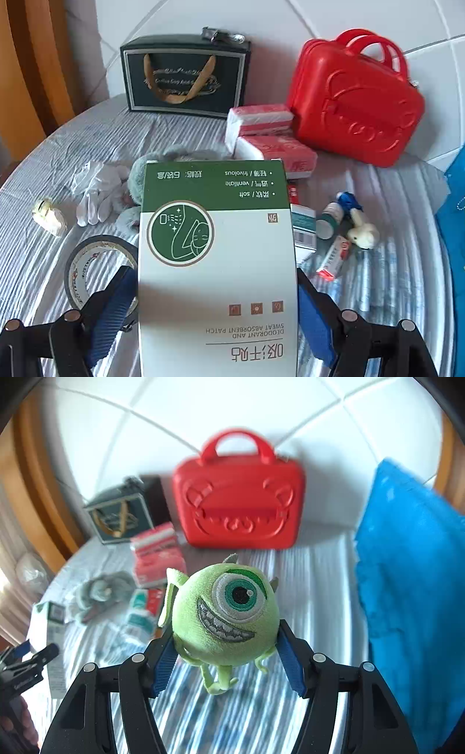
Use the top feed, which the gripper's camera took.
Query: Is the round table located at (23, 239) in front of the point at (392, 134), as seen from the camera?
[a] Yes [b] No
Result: a
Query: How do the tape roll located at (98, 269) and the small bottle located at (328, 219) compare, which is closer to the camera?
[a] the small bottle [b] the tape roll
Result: b
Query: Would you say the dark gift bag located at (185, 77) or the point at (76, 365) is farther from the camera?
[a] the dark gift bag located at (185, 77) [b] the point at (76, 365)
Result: a
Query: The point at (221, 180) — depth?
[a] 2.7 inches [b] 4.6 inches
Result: b
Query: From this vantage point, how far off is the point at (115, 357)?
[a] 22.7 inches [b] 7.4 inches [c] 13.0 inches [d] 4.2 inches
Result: b
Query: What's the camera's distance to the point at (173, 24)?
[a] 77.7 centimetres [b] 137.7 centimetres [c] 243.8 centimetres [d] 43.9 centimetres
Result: d
